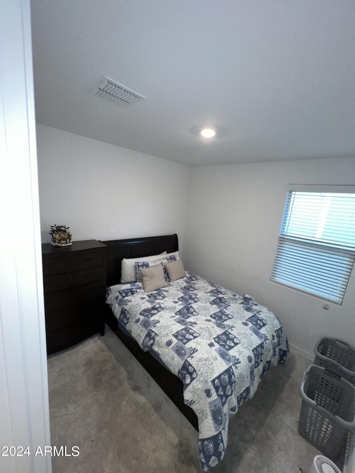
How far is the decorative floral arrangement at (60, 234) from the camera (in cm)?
212.5
